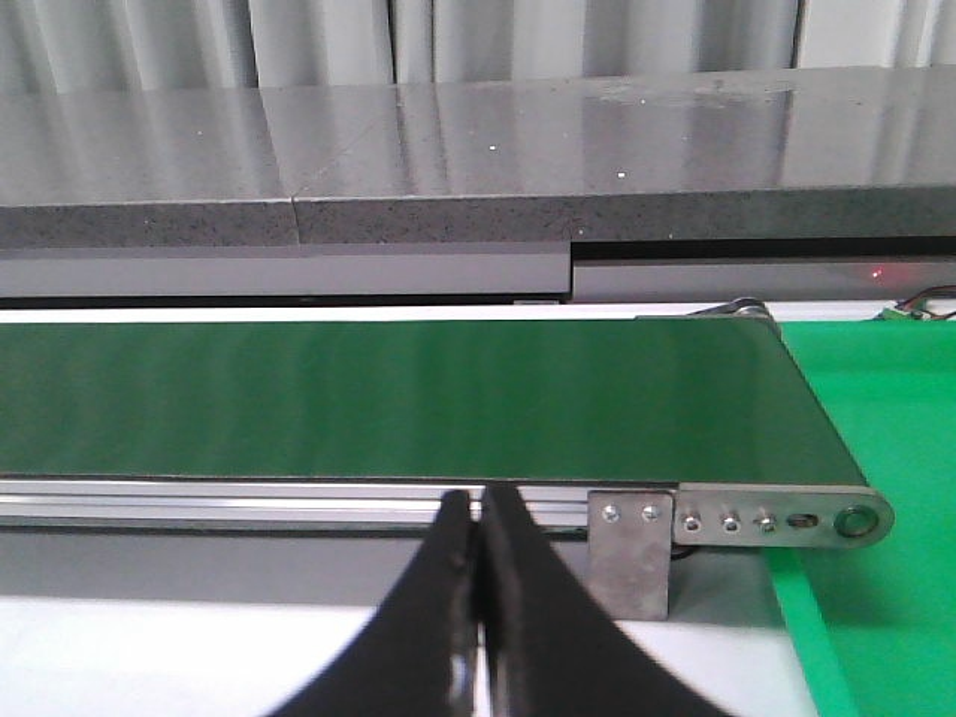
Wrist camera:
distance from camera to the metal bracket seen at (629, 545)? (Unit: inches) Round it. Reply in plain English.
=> Measured from the camera, the metal bracket seen at (629, 545) is 12 in away.
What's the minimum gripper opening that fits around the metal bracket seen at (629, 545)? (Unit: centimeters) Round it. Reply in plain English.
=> From the image, the width of the metal bracket seen at (629, 545) is estimated at 3 cm.
